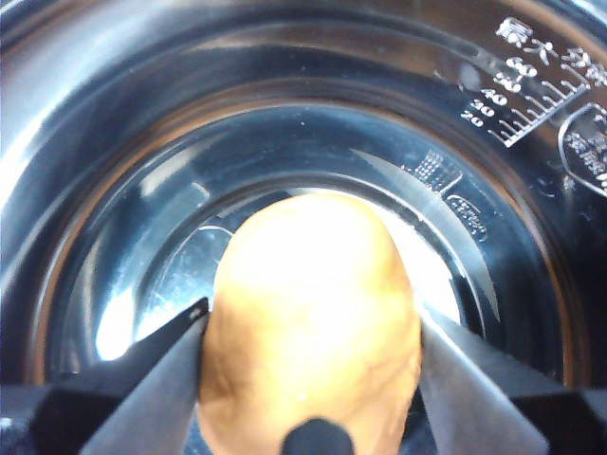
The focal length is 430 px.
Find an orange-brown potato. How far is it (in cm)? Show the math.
Pixel: (313, 336)
Edges: (309, 194), (309, 418)
Size in the image = 418 - 194 = 224 px
Actual size ≈ 5.5 cm
Distance from the camera = focal length · actual size / size in the image = 430 · 5.5 / 224 = 10.6 cm
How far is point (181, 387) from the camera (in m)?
0.11
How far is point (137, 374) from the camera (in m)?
0.09
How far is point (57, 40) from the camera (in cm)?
10.0
